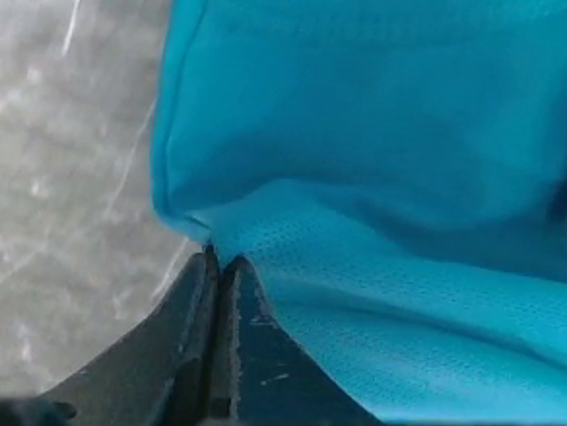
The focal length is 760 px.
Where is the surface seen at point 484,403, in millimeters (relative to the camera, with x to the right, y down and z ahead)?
(58, 55, 223)

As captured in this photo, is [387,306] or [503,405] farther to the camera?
[503,405]

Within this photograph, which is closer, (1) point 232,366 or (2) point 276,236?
(1) point 232,366

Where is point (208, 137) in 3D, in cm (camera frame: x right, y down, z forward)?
(-1.8, -1.8, 18.4)

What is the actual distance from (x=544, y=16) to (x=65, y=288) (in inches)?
5.71

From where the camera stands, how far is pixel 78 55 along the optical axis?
0.171 m

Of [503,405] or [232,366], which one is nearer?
[232,366]

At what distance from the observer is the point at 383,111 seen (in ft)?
0.599

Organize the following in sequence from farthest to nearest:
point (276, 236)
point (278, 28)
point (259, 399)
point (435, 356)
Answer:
1. point (435, 356)
2. point (276, 236)
3. point (278, 28)
4. point (259, 399)

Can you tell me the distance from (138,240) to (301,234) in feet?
0.155

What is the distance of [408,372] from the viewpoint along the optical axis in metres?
0.215

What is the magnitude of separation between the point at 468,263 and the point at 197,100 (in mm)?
85

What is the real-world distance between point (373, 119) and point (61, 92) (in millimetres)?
75

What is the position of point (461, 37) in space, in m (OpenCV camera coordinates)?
(0.040, -0.040, 0.172)

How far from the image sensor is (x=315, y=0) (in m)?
0.164

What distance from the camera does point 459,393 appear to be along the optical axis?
0.724ft

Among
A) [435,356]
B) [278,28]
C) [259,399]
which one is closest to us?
[259,399]

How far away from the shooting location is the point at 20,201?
19.5 centimetres

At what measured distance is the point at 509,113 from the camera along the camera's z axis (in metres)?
0.185

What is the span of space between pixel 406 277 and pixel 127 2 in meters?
0.098

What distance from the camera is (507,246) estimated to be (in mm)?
205

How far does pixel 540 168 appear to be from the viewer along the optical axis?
19.5cm

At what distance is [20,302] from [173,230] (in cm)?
5.2
